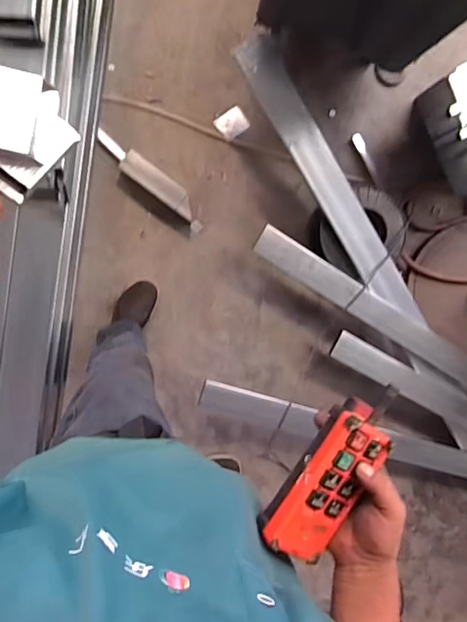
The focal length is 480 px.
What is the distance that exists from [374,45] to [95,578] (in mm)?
1575

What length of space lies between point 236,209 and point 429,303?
67.8cm

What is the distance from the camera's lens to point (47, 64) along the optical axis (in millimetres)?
729

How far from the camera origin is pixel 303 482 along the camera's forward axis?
49.9 cm

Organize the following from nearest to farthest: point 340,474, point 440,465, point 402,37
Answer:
1. point 340,474
2. point 402,37
3. point 440,465

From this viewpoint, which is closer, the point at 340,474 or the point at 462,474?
the point at 340,474

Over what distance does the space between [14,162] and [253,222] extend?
944 mm

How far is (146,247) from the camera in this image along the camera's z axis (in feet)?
4.63

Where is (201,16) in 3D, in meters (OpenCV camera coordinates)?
(-0.091, -0.833, 1.348)

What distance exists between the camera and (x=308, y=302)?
55.83 inches

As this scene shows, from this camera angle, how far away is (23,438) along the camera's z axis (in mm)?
959

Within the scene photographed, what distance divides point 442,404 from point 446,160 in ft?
2.40

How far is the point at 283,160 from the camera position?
141.5cm

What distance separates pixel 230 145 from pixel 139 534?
4.173 ft

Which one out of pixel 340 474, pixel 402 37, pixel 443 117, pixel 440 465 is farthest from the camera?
pixel 440 465

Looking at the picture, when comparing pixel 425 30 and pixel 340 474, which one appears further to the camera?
pixel 425 30

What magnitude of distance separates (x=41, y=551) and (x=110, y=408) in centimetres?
46.5

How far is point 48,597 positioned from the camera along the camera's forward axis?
227mm

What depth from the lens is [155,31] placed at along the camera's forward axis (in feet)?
4.37

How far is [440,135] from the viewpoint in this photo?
4.226 feet

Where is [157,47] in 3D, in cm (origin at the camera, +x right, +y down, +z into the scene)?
(-21.4, -74.2, 133.9)

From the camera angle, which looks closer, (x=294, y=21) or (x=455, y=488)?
(x=294, y=21)

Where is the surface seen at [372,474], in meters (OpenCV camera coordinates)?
(0.144, 0.170, 0.495)
